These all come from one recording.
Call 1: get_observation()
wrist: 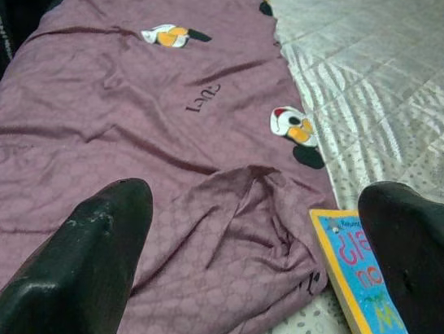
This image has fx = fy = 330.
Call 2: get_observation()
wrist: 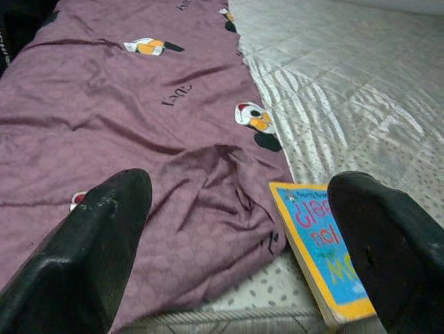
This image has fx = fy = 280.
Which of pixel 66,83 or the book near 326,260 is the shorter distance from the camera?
the book near 326,260
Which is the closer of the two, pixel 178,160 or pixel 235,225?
pixel 235,225
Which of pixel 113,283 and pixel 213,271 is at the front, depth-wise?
pixel 113,283
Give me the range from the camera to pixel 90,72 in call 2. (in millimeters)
539mm
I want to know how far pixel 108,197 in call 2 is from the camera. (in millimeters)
73mm
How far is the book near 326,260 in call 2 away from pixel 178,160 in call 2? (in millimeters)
219mm
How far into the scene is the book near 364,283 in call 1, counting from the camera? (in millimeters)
346mm
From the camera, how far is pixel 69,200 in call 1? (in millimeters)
383mm
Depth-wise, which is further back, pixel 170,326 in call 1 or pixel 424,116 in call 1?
pixel 424,116 in call 1
